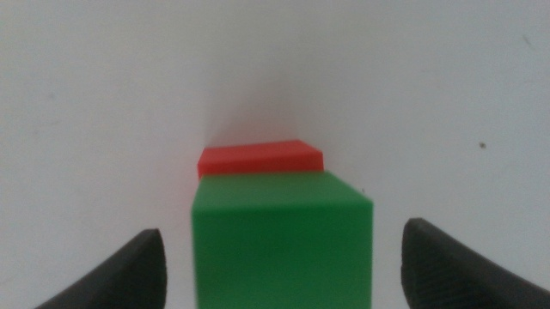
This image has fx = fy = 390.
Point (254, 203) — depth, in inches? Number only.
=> 5.2
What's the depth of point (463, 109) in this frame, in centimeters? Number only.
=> 21.2
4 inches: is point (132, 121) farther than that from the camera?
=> yes
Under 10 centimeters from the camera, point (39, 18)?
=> no
